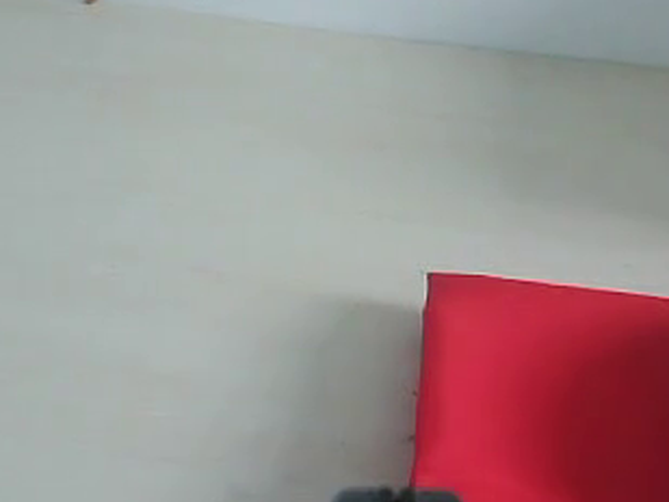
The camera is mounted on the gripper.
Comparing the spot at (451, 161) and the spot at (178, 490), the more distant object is the spot at (451, 161).
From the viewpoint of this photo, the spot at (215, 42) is sixty-five centimetres away.
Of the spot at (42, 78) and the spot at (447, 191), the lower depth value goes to the spot at (447, 191).
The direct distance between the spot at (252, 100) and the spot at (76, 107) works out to nine centimetres.
